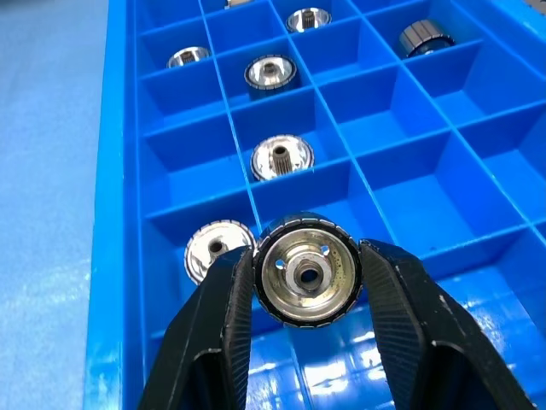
the roller at (307,270)–the surface at (312,87) distance - 116 millimeters
the roller at (307,270) distance from lens - 111 millimeters
estimated depth of the surface at (113,242) - 117 millimeters
